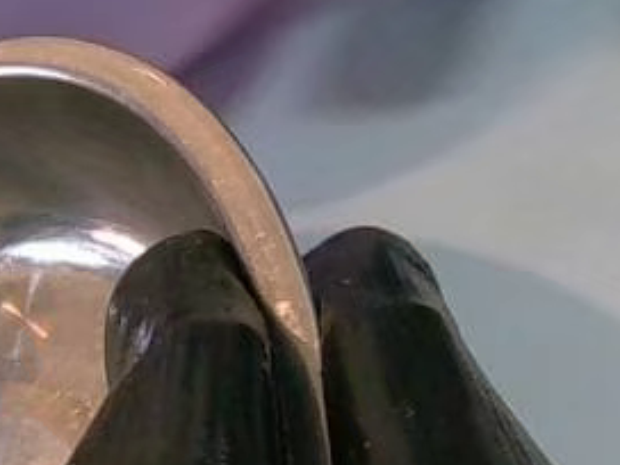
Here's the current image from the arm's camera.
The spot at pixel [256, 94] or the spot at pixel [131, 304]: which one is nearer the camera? the spot at pixel [131, 304]
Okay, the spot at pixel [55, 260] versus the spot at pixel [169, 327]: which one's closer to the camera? the spot at pixel [169, 327]
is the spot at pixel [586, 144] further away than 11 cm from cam yes
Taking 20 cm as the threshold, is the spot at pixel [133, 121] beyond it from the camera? no
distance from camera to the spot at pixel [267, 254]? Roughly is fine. approx. 9 cm
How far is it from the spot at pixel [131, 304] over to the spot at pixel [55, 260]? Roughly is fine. approx. 7 cm
